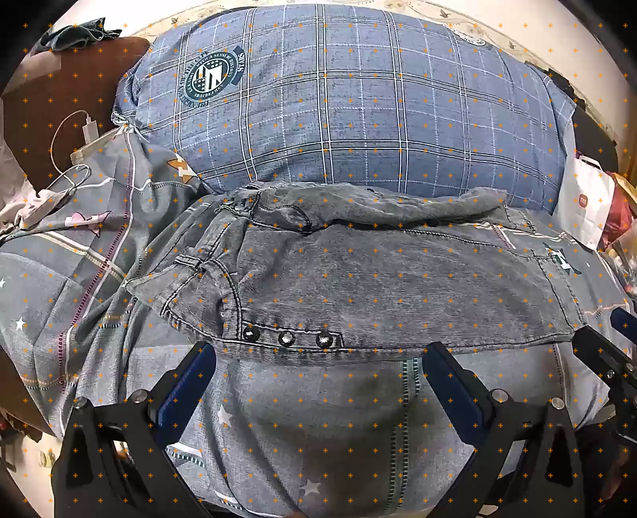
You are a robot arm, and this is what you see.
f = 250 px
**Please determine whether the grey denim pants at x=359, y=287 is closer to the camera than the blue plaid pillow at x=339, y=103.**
yes

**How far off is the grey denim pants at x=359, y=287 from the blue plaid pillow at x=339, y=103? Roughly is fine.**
approximately 375 mm

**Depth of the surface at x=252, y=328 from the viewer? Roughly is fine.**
approximately 206 mm

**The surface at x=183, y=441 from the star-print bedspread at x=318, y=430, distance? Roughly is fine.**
approximately 116 mm

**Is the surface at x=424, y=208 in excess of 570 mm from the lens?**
no

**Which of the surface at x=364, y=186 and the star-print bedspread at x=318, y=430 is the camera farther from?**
the surface at x=364, y=186

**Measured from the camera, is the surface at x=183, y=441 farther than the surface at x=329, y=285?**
no

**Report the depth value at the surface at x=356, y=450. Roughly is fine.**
approximately 152 mm

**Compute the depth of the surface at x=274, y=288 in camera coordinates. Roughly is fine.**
approximately 235 mm

